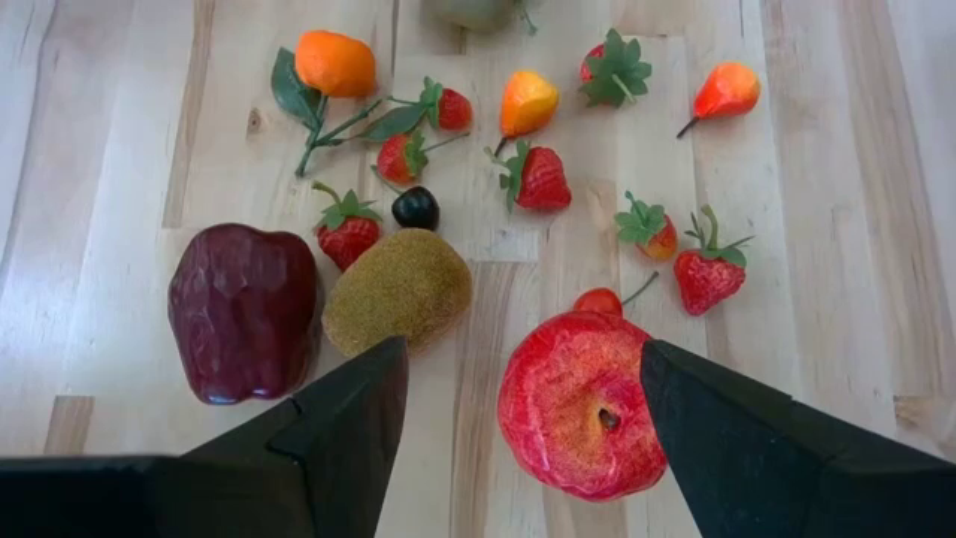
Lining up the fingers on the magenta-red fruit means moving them 28 mm to the right and 54 mm down.
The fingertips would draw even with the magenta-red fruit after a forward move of 60 mm.
